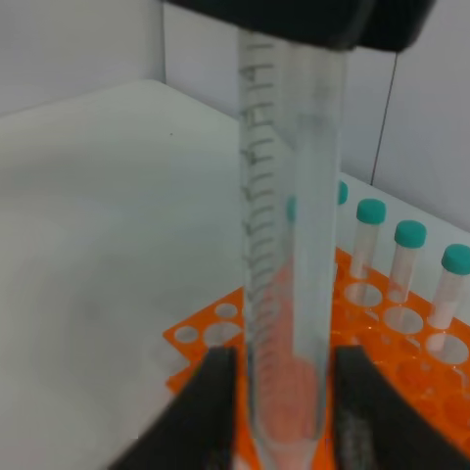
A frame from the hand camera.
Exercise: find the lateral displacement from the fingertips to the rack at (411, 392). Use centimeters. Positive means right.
8.9
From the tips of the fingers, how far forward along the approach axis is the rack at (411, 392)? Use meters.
0.202
